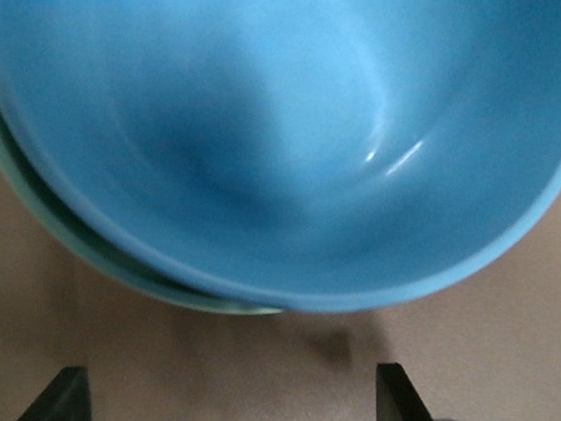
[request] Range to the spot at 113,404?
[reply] 167 mm.
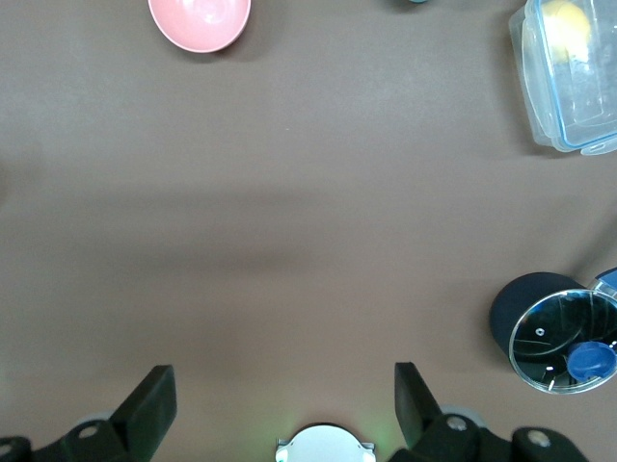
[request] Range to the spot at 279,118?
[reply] 563 mm.
